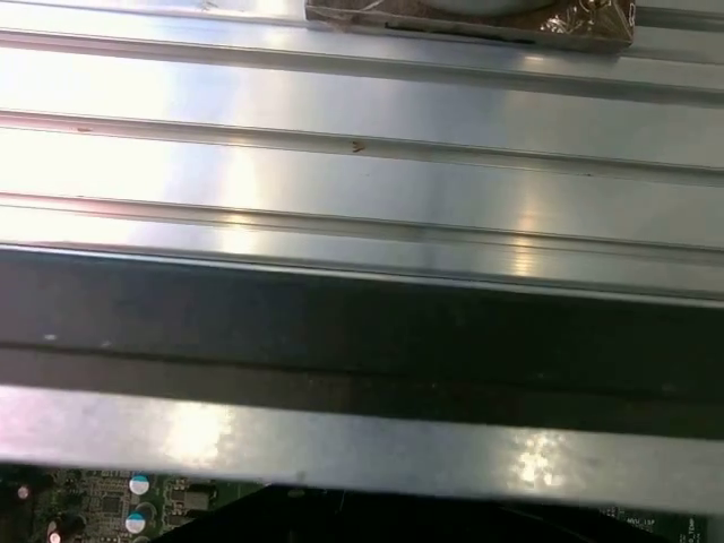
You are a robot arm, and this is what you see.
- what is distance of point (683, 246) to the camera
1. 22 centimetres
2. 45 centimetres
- 1
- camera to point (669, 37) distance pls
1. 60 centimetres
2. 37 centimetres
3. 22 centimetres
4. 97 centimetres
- 3
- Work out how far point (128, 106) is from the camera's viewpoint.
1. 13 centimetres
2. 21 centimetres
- 2
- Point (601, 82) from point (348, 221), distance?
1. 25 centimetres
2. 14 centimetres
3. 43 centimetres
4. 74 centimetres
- 2
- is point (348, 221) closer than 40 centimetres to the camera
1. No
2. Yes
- 2
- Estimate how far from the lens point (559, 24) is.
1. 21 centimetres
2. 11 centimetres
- 1
